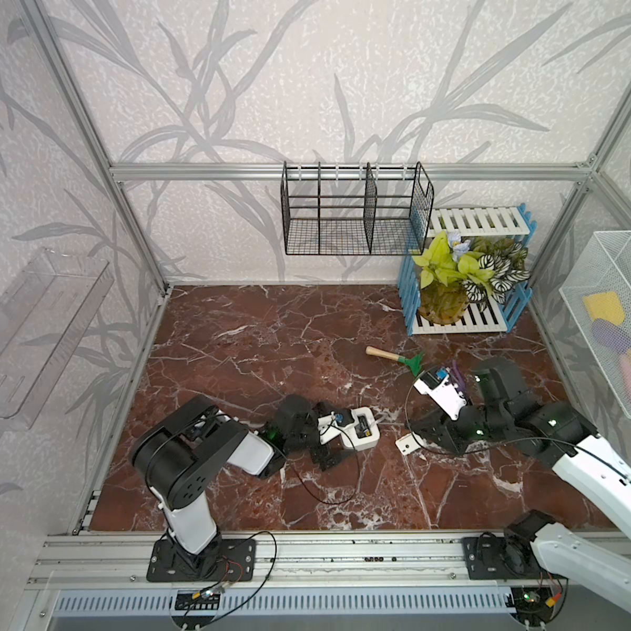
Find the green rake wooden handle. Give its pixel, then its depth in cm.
(415, 362), 104.2 cm
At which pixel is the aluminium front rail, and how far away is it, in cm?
(282, 558), 76.6 cm
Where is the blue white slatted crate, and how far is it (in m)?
(498, 315), 1.129 m
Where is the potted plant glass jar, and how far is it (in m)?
(457, 274), 0.921 m
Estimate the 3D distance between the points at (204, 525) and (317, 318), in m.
0.646
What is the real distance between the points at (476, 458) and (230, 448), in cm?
61.4
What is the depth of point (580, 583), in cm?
57.0
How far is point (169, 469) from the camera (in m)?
0.474
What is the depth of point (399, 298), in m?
1.187
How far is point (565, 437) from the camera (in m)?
0.502
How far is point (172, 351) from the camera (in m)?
1.073
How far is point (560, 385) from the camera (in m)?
1.008
